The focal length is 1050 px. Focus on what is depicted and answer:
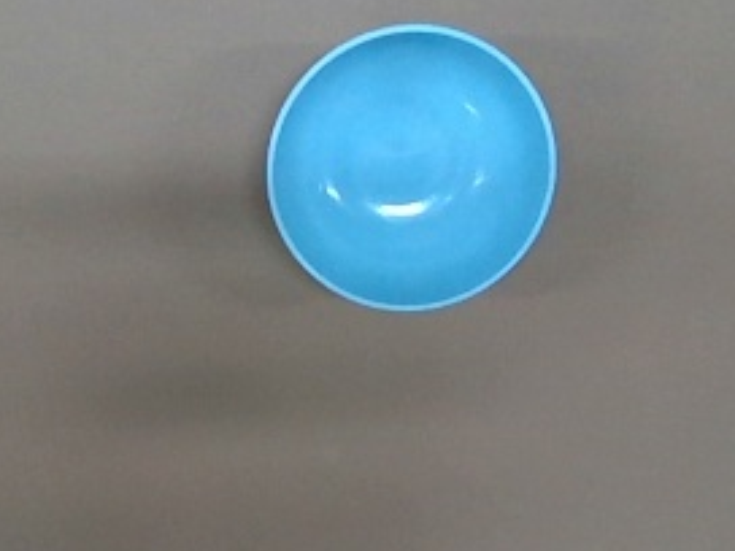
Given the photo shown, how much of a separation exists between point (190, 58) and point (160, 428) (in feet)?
0.668

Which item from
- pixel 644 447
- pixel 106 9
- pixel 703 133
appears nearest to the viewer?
pixel 106 9

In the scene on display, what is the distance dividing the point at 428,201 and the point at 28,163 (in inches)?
8.10

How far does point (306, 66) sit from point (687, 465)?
31.6 centimetres

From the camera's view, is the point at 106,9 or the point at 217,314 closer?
the point at 106,9

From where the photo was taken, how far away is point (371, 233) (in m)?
0.543

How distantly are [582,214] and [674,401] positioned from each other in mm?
124

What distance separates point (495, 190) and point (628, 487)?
8.07 inches

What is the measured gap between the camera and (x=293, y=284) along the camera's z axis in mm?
561

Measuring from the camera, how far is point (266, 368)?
22.59 inches

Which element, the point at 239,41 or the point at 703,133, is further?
the point at 703,133

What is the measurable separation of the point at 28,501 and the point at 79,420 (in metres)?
0.061

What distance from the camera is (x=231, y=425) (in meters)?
0.582

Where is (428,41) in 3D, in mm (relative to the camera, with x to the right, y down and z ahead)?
(28, -111, 510)

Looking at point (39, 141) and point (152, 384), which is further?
point (152, 384)

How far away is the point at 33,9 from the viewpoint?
19.98 inches

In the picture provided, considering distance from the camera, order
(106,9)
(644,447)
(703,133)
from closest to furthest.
(106,9)
(703,133)
(644,447)

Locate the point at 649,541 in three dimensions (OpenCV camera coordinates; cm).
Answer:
(16.7, 15.9, 62.7)

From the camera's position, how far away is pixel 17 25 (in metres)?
0.509

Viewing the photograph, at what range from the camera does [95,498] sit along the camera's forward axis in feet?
1.929

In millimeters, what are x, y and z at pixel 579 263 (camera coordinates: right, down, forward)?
(112, -6, 572)

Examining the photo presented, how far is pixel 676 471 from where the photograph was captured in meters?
0.615

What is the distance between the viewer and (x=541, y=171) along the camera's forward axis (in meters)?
0.505
